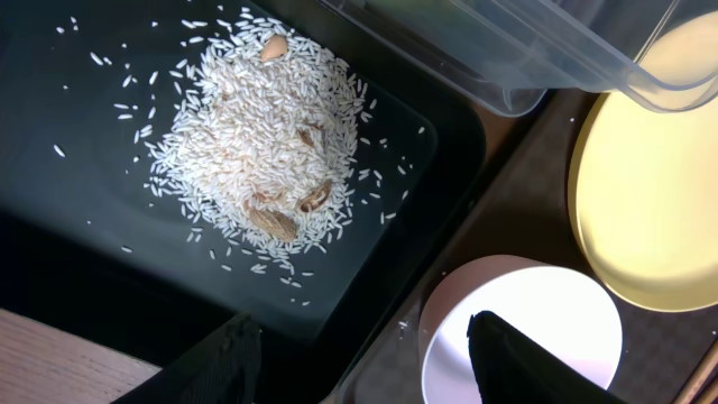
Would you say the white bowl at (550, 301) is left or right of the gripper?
Right

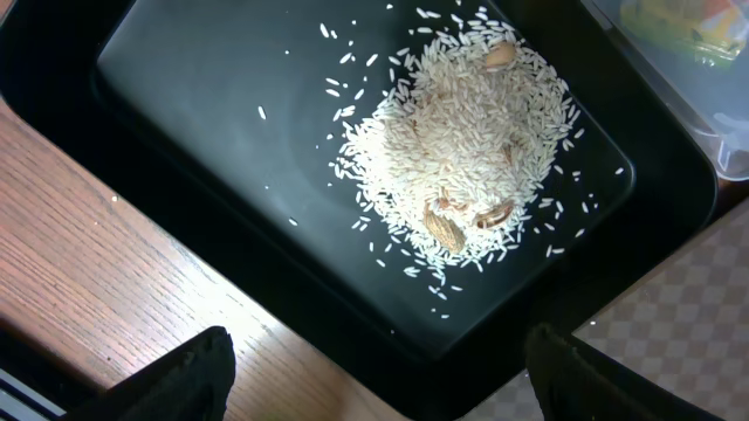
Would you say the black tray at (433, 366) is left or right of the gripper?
Right

